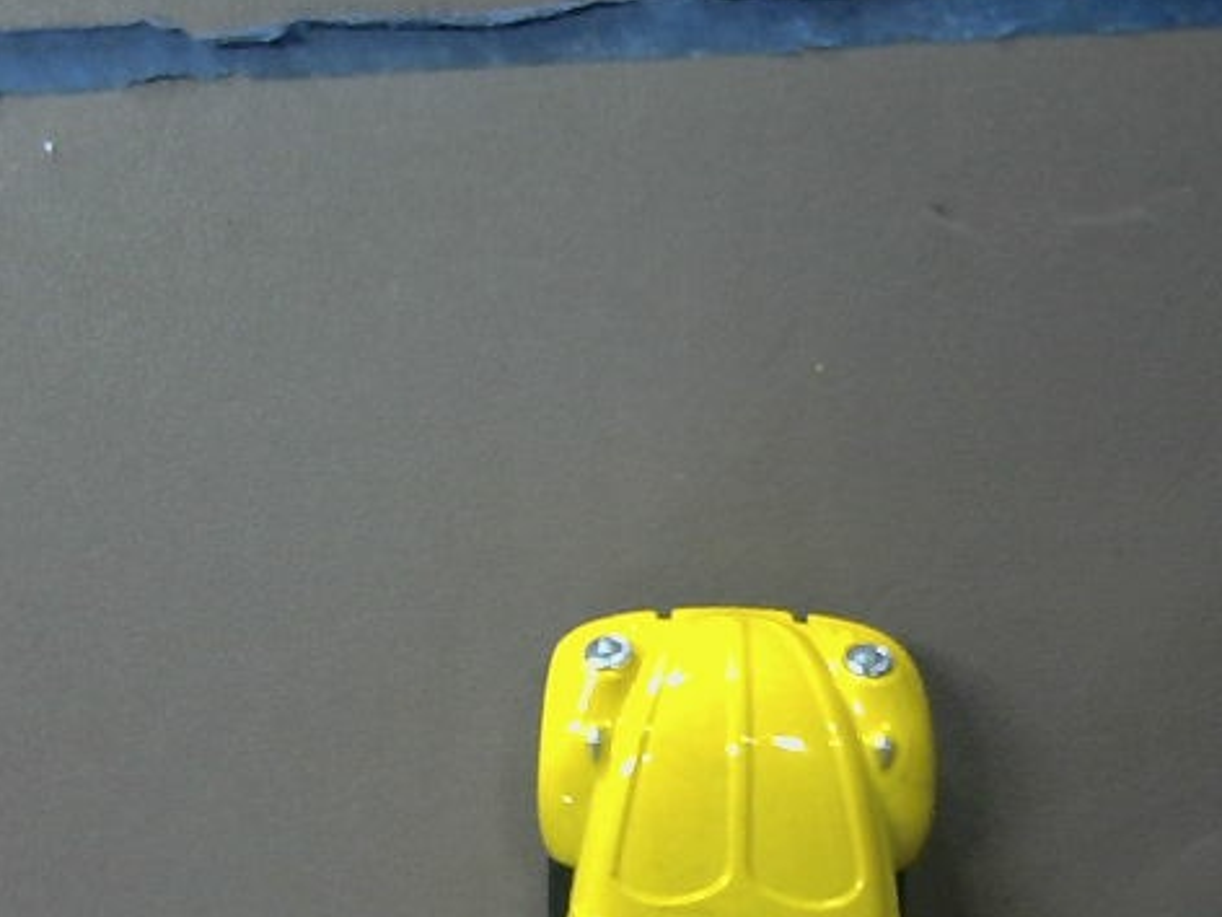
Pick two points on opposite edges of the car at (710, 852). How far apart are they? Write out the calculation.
Physical size ~ 4.1 cm
Edge pixels: (542, 835), (900, 872)
Size in pixels = sqrt((900 - 542)**2 + (872 - 835)**2) = 360 px
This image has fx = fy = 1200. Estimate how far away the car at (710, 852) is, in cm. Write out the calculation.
Depth = focal length * physical size / size in pixels = 1200 * 4.1 / 360 = 13.7 cm
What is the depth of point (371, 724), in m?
0.165
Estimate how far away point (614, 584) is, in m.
0.164
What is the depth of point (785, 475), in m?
0.162
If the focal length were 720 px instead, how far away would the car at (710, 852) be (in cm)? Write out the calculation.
Depth = focal length * physical size / size in pixels = 720 * 4.1 / 360 = 8.2 cm
